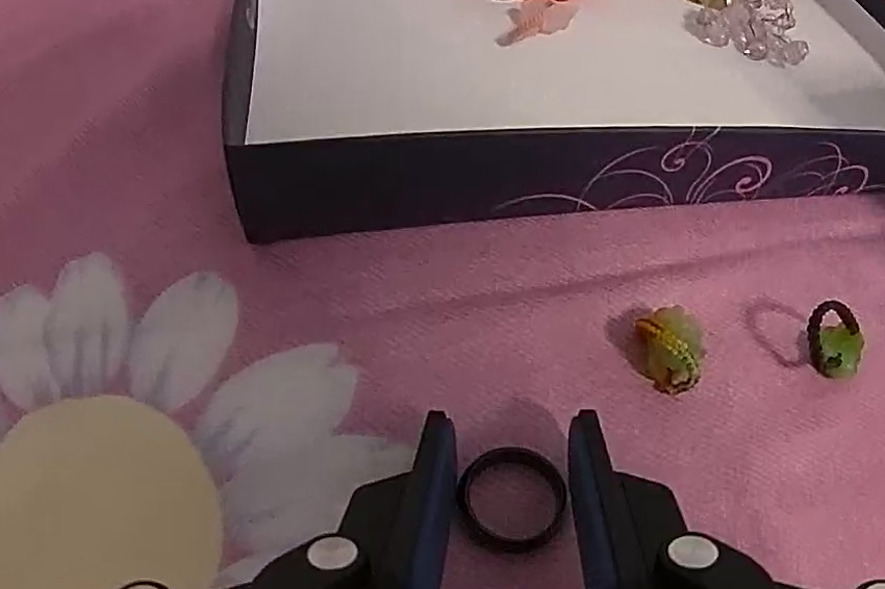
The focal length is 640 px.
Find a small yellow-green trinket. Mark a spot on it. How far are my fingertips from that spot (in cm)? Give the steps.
Where the fingertips would meet: pixel (507, 437), depth ≈ 13.1 cm
Small yellow-green trinket: pixel (672, 338), depth ≈ 13.9 cm
Ahead = object depth - fingertip depth = 13.9 - 13.1 = 0.8 cm
Right of the fingertips ≈ 3.7 cm
Down from the fingertips ≈ -2.0 cm
Total distance = √(ahead² + right² + down²) = √(0.8² + 3.7² + (-2.0)²) = 4.3 cm
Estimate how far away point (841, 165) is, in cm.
18.6
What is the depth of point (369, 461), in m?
0.123
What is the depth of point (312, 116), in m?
0.182
